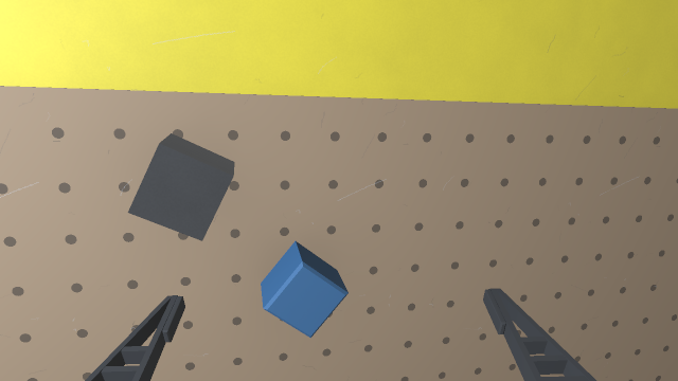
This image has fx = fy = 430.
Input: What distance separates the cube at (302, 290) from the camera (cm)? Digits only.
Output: 18.5
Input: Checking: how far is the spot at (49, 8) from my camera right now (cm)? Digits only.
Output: 16.3
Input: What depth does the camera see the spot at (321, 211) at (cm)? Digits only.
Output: 20.6
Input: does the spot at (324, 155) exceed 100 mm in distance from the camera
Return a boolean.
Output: true
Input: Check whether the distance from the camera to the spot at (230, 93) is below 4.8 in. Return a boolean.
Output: false
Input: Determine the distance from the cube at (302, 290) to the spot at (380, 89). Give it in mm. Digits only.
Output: 98
